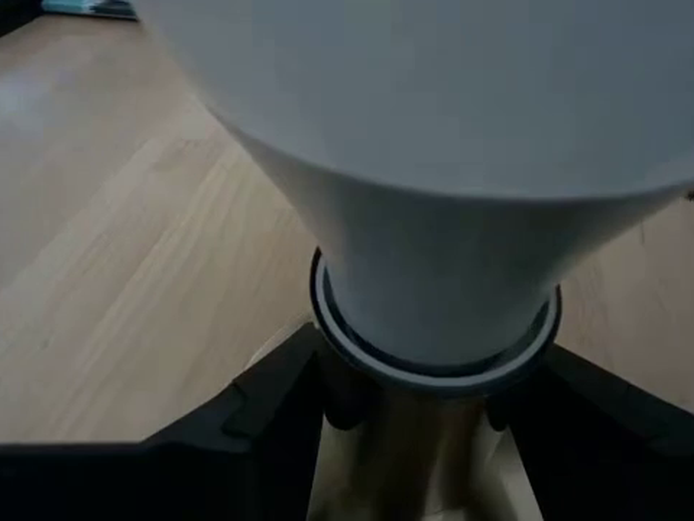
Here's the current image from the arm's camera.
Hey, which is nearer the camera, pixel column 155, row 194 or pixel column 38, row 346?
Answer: pixel column 38, row 346
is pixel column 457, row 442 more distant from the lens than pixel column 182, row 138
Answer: no
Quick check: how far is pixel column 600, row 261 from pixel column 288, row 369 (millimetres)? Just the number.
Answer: 147
